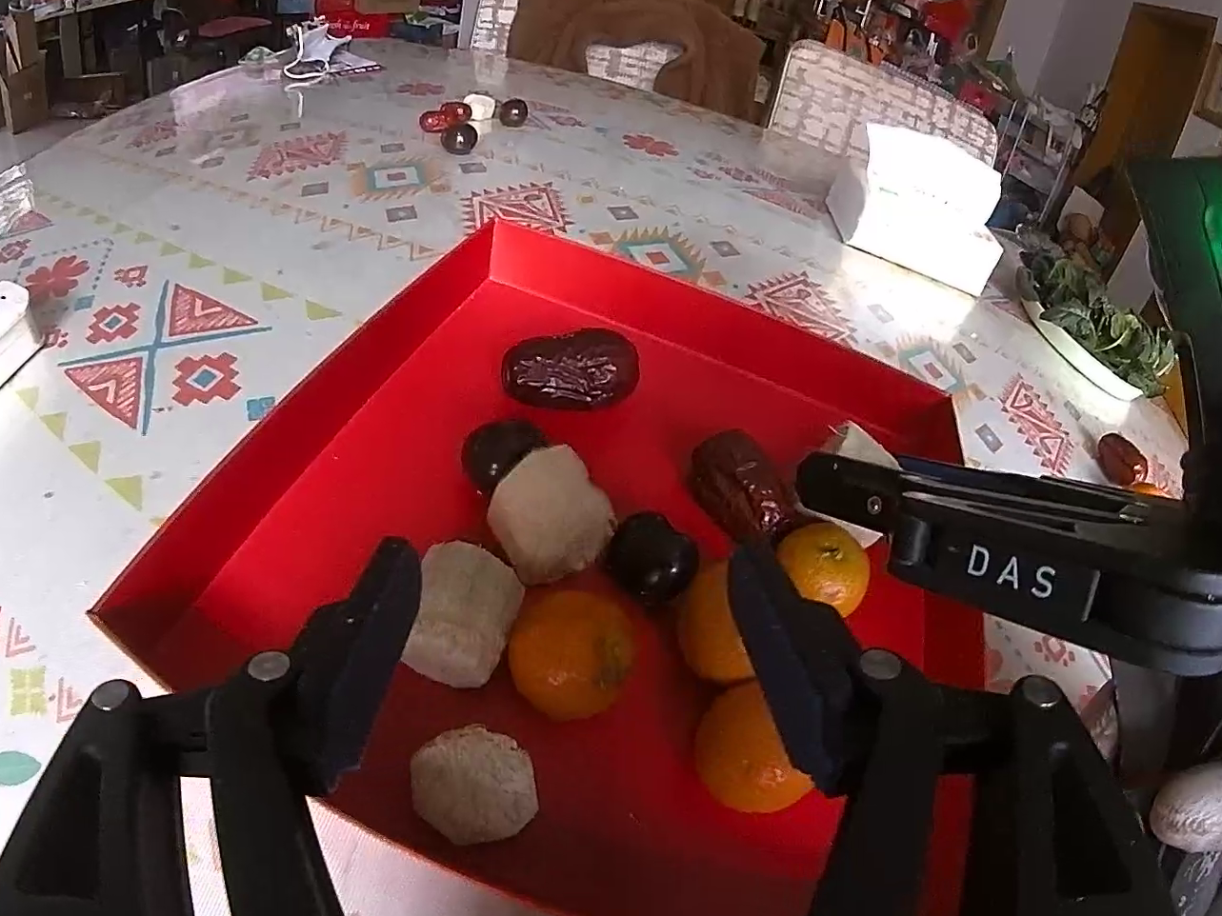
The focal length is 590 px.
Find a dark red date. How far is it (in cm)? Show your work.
Location: (590, 368)
Opposite edges: (502, 369), (638, 369)
Size in the image = 638 − 502 = 136 px
Actual size ≈ 5.1 cm
Depth = focal length × actual size / size in the image = 590 × 5.1 / 136 = 22.1 cm
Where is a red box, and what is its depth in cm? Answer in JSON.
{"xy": [628, 845], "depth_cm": 11.7}
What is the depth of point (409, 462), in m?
0.197
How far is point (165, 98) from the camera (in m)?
0.471
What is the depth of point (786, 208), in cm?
44.9
